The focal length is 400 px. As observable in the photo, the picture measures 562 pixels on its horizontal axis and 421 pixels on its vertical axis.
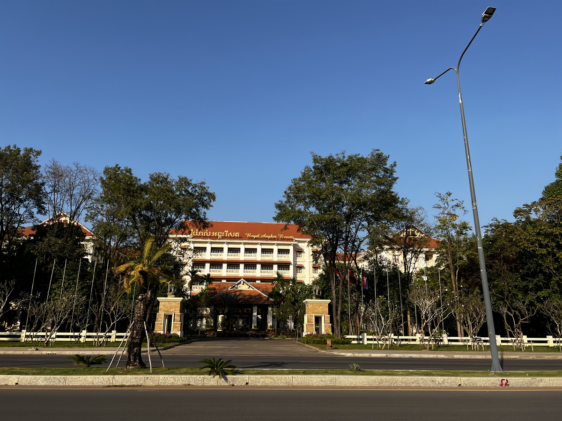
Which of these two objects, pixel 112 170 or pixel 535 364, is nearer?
pixel 535 364

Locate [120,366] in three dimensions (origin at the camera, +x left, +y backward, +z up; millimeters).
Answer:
(5952, -14828, -5778)

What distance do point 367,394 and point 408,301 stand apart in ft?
112

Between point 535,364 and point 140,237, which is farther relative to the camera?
point 140,237

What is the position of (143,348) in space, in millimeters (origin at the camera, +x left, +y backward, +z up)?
(8380, -24281, -8408)

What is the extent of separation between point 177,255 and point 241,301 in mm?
14369

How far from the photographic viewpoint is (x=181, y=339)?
32125mm

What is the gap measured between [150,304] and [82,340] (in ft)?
70.6

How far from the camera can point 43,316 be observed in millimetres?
31625

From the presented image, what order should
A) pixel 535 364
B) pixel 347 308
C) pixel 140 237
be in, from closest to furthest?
pixel 535 364 < pixel 140 237 < pixel 347 308

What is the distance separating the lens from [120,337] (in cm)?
3200

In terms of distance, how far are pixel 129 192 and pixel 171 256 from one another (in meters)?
10.3

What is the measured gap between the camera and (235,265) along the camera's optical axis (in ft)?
227

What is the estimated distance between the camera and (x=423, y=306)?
29.0 meters

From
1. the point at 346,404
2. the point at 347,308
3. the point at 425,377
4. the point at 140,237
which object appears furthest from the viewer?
the point at 347,308

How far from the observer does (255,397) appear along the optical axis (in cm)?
865

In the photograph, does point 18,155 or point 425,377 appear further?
point 18,155

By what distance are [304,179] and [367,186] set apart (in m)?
5.12

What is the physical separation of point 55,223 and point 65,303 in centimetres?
1154

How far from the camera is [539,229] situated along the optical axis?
106 ft

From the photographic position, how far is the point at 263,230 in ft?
240

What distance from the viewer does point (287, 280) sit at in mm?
53969

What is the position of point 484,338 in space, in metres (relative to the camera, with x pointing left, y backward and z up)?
(-15.50, -30.44, -9.79)
